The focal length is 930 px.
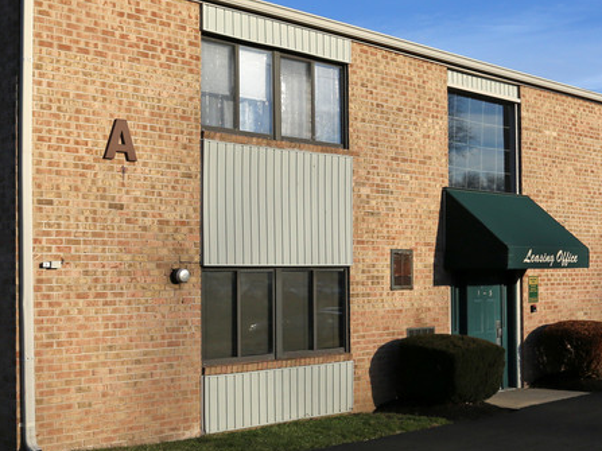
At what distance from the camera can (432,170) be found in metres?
15.6

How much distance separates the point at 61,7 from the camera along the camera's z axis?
1056cm

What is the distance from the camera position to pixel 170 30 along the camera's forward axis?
11.7m

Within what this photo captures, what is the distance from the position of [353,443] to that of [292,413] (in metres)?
1.52

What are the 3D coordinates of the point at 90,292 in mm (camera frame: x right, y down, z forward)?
(-2452, 782, 10733)

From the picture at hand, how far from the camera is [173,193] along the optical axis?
38.2ft

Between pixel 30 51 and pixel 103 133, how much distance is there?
1.30 metres

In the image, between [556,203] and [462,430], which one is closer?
[462,430]

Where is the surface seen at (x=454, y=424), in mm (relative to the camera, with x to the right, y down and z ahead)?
(2147, 2796, 13206)

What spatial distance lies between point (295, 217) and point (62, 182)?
3.72 meters

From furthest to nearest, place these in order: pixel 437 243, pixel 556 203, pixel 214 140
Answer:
pixel 556 203 > pixel 437 243 > pixel 214 140

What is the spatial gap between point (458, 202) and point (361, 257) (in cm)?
249

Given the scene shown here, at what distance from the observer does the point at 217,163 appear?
1216cm

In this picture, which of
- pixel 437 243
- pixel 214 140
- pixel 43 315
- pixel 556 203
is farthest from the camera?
pixel 556 203

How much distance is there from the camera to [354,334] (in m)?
14.0

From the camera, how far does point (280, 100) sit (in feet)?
43.3

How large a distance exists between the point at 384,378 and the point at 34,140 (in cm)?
688

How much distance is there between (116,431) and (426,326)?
6148 millimetres

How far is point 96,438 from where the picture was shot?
1070cm

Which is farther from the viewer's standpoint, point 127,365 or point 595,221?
point 595,221

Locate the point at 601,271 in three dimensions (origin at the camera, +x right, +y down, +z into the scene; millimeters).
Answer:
(6225, 943, 19606)

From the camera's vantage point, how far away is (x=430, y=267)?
609 inches

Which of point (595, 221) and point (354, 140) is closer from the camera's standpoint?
point (354, 140)
